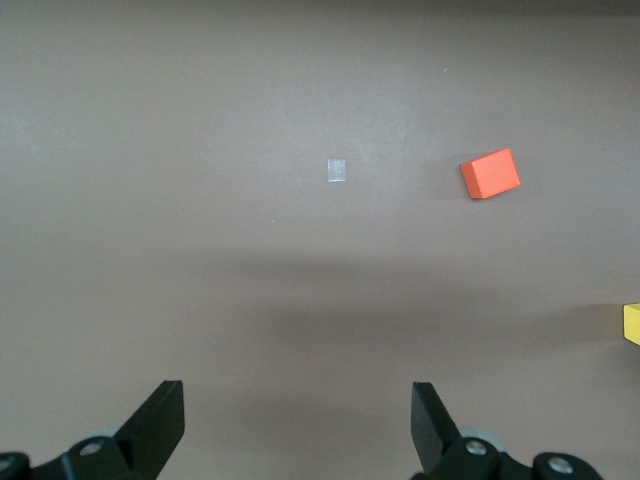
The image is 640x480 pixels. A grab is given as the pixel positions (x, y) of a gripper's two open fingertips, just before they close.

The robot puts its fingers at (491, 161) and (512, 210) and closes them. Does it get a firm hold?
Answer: No

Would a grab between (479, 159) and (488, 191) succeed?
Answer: No

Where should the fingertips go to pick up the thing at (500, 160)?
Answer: [[474, 202], [494, 146]]

